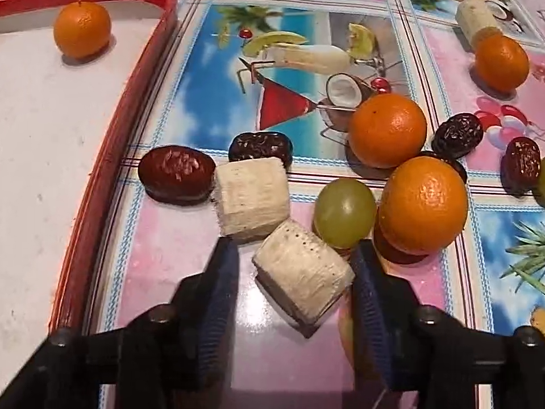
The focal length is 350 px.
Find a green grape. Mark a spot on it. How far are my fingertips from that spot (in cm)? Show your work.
Where the fingertips would meet: at (295, 247), depth ≈ 13.1 cm
Green grape: at (345, 213), depth ≈ 11.9 cm
Forward = object depth - fingertip depth = 11.9 - 13.1 = -1.2 cm
Right of the fingertips ≈ 1.7 cm
Down from the fingertips ≈ -1.5 cm
Distance = sqrt(forward^2 + right^2 + down^2) = sqrt((-1.2)^2 + 1.7^2 + (-1.5)^2) = 2.6 cm
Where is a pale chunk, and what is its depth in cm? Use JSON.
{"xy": [302, 276], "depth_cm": 9.8}
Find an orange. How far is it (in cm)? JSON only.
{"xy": [424, 203], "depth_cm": 11.1}
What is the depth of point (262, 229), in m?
0.122
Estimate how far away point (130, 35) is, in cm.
19.5
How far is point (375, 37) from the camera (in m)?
0.213
